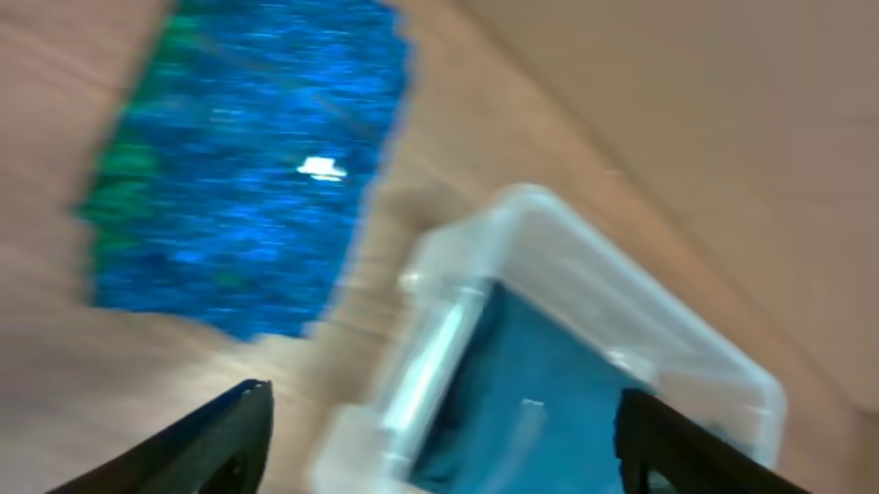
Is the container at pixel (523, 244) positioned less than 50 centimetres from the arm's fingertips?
yes

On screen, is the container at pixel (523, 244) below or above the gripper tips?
above

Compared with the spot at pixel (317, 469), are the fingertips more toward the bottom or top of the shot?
top

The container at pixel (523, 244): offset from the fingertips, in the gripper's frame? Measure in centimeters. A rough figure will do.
7 centimetres to the right; 9 centimetres down; 26 centimetres forward

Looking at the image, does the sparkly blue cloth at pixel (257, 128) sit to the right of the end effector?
no

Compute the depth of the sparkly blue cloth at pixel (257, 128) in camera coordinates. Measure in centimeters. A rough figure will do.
31 centimetres

